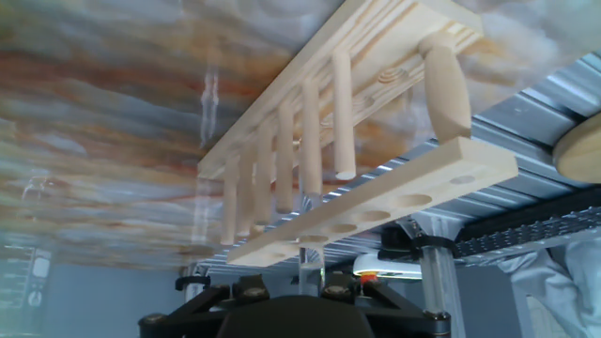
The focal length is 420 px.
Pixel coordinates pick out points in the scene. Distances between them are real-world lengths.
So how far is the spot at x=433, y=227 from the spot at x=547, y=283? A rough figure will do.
Roughly 0.71 m
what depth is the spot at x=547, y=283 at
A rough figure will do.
Roughly 1.05 m
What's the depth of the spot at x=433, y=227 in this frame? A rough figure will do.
Roughly 0.53 m
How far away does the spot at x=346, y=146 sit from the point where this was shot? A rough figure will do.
Roughly 0.19 m
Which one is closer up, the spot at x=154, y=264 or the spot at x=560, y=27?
The spot at x=560, y=27
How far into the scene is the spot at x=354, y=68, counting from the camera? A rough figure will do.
Roughly 0.22 m
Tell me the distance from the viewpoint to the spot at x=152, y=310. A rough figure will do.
Roughly 0.93 m
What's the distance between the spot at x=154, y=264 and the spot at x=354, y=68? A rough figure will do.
Roughly 0.66 m
